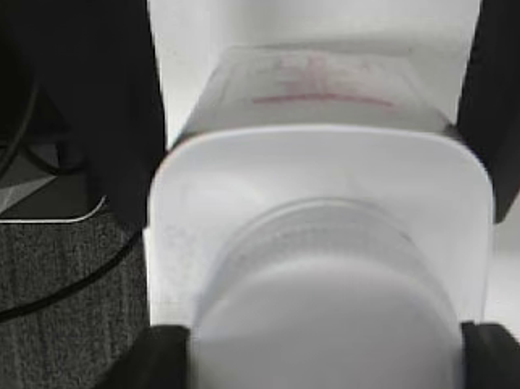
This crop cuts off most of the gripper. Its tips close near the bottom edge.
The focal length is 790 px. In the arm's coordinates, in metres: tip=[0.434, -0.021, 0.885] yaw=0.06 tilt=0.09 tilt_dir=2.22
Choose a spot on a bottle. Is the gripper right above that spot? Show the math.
Bottle: pixel (323, 168)
Going straight down, the gripper lands at: (327, 385)
Gap right in the picture ≈ -0.001 m
Gap up in the picture ≈ 0.030 m
Picture right, in the arm's axes = (cos(yaw), sin(yaw)) = (cos(0.06), sin(0.06)) = (0.998, 0.060)
Picture up, in the arm's axes = (-sin(yaw), cos(yaw)) = (-0.060, 0.998)
Move = gap right × picture right + gap up × picture up = -0.001 × (0.998, 0.060) + 0.030 × (-0.060, 0.998) = (-0.003, 0.030) m
Target = tip + move = (0.434, -0.021) + (-0.003, 0.030) = (0.431, 0.009) m
Distance to move = √((-0.003)² + 0.030²) = 0.030 m
Lined up (within 0.02 m)? 0.030 ≥ 0.02, so no
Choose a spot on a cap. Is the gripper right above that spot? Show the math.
Cap: pixel (327, 388)
Going straight down, the gripper lands at: (327, 385)
Gap right in the picture ≈ 0.000 m
Gap up in the picture ≈ 0.005 m
Picture right, in the arm's axes = (cos(yaw), sin(yaw)) = (cos(0.06), sin(0.06)) = (0.998, 0.060)
Picture up, in the arm's axes = (-sin(yaw), cos(yaw)) = (-0.060, 0.998)
Move = gap right × picture right + gap up × picture up = 0.000 × (0.998, 0.060) + 0.005 × (-0.060, 0.998) = (0.000, 0.005) m
Target = tip + move = (0.434, -0.021) + (0.000, 0.005) = (0.434, -0.016) m
Distance to move = √(0.000² + 0.005²) = 0.005 m
Lined up (within 0.02 m)? 0.005 < 0.02, so yes
